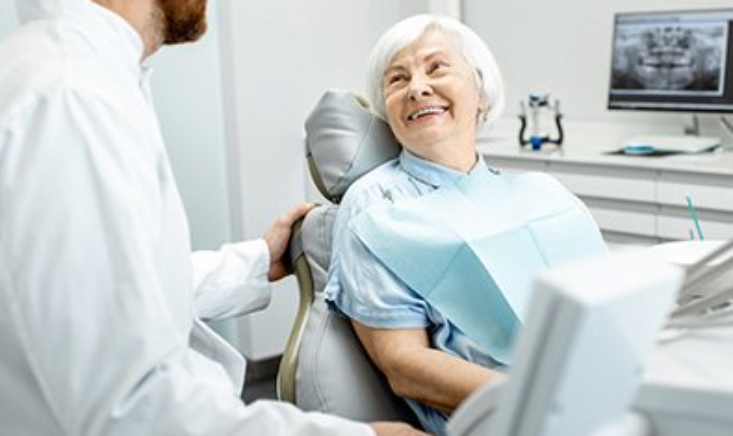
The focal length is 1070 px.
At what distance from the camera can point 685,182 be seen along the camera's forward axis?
3570mm

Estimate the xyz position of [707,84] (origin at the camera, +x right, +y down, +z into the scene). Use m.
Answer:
(1.26, -0.50, 3.87)

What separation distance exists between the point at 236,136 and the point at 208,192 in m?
0.25

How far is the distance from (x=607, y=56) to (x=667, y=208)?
966mm

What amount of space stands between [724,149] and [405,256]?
246cm

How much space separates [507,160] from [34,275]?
127 inches

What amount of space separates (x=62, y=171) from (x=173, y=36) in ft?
1.28

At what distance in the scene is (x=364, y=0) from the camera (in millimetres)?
4506

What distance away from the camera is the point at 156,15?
55.8 inches

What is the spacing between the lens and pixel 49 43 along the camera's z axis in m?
1.28

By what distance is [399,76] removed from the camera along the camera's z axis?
6.64ft

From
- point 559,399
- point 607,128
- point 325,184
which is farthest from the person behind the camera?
point 607,128

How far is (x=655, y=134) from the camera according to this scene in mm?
4191

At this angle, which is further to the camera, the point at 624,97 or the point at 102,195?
the point at 624,97

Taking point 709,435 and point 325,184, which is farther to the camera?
point 325,184

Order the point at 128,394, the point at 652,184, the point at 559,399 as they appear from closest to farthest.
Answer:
the point at 559,399 → the point at 128,394 → the point at 652,184

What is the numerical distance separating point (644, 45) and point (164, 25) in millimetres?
2993

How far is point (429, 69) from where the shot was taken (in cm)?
202

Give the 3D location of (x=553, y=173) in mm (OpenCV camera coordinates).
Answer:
(712, -169, 4011)

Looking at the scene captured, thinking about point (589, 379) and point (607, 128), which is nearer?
point (589, 379)

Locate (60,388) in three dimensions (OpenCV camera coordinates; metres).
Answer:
(-0.32, 0.18, 1.15)

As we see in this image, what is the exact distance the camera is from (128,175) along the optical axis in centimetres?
119

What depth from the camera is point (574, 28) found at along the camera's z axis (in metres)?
4.50
